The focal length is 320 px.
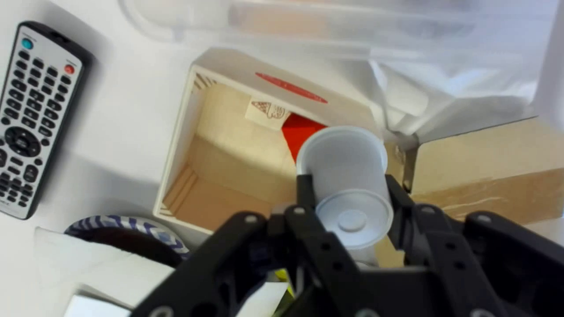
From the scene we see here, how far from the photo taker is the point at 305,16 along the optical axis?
0.786 feet

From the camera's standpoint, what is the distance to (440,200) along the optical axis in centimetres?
24.7

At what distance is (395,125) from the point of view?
26.9 centimetres

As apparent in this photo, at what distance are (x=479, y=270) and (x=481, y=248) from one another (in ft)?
0.112

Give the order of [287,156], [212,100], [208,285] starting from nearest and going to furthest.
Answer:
[208,285] → [212,100] → [287,156]

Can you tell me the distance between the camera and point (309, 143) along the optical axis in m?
0.177

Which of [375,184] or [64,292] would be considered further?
[64,292]

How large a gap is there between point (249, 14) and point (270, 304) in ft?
0.948

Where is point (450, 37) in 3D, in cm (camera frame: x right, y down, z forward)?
(12.2, -9.0, 23.8)

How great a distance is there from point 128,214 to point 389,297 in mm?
332

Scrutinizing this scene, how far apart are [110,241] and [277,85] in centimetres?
25.8

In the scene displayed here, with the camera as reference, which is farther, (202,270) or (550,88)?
(550,88)

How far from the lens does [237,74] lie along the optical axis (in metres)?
0.212

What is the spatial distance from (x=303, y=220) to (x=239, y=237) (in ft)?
0.083

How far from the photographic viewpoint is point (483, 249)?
0.378 feet

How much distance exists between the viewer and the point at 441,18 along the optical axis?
9.11 inches

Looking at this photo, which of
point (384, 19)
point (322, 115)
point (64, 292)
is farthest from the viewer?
point (64, 292)

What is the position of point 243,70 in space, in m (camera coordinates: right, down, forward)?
(-0.029, -0.062, 0.223)

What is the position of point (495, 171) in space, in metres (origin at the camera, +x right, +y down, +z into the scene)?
(0.152, 0.009, 0.233)

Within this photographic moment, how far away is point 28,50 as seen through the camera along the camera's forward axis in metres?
0.243

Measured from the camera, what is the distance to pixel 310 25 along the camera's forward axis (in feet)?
0.796

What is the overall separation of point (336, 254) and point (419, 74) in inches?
8.10

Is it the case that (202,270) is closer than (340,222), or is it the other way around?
(202,270)
